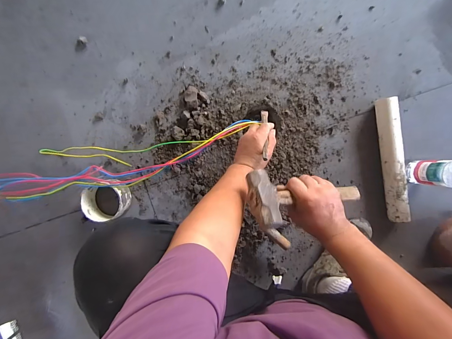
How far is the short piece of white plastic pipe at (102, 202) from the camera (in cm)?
66.6
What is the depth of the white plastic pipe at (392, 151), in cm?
64.5
